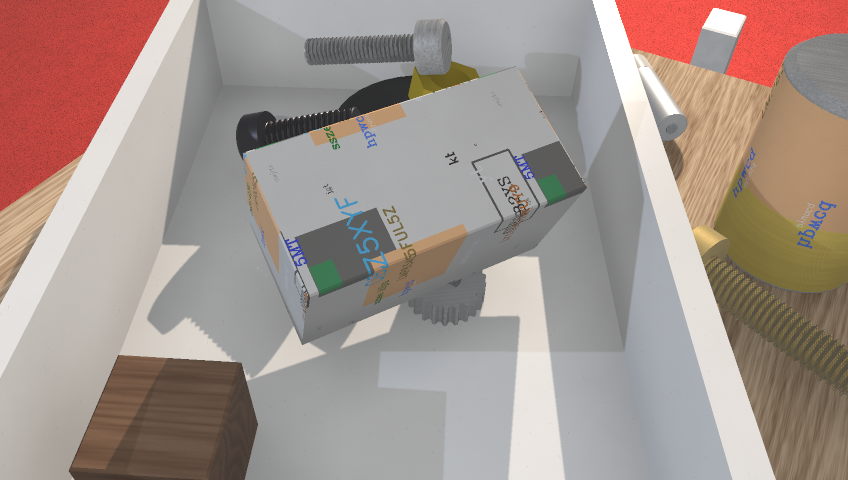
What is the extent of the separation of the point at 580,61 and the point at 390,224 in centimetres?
23.9

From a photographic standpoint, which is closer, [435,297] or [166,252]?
[435,297]

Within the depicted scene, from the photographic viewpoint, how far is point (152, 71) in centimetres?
36.6

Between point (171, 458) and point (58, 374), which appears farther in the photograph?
point (58, 374)

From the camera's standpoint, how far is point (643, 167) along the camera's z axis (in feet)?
1.058

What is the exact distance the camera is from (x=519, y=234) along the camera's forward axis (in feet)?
1.058

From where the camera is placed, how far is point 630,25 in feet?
7.381

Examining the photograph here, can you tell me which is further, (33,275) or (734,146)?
(734,146)

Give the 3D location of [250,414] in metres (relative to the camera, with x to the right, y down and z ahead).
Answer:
(-0.070, 0.071, 0.294)

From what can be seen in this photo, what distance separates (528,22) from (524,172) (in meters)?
0.186

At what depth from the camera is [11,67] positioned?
6.576 ft

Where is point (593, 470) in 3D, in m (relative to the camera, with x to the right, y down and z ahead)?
(0.070, 0.095, 0.298)

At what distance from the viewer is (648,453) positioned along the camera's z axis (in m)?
0.299

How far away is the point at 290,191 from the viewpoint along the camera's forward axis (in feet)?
0.905

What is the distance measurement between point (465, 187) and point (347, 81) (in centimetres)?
22.0

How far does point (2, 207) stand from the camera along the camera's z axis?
1614 millimetres

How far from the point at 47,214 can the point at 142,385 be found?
18.2 cm

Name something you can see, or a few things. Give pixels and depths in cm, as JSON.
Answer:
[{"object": "bolt", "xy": [770, 314], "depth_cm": 33.1}]
